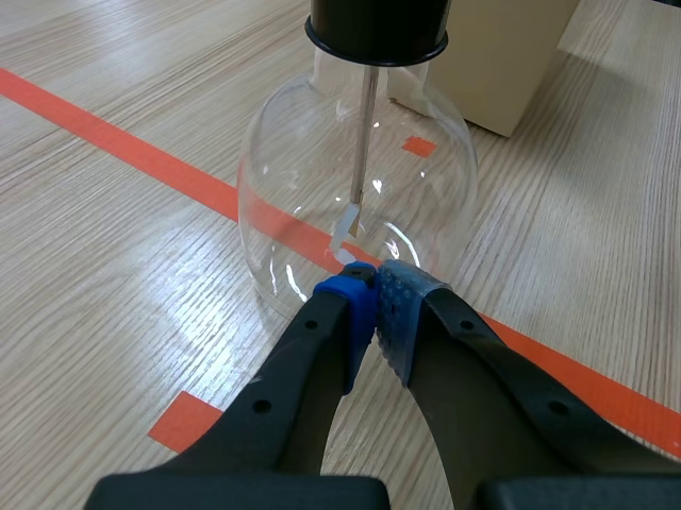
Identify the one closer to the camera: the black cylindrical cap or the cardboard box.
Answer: the black cylindrical cap
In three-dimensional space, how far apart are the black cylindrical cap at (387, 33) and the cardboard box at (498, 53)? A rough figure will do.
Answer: 7 inches
